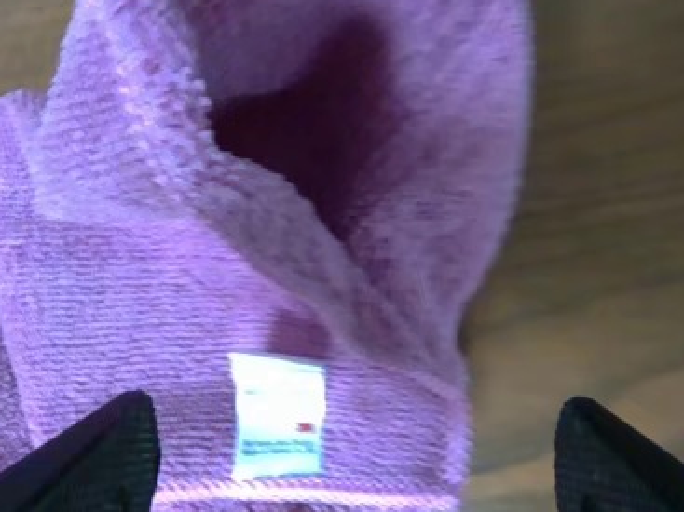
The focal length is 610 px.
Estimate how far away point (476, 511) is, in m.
0.17
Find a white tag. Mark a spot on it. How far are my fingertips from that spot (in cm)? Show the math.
Where the fingertips would meet: pixel (351, 442), depth ≈ 9.5 cm
White tag: pixel (276, 382), depth ≈ 14.4 cm
Ahead = object depth - fingertip depth = 14.4 - 9.5 = 4.9 cm
Right of the fingertips ≈ -1.8 cm
Down from the fingertips ≈ 0.4 cm
Distance = √(ahead² + right² + down²) = √(4.9² + (-1.8)² + 0.4²) = 5.2 cm
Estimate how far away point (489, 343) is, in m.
0.18
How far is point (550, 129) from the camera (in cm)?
18.7
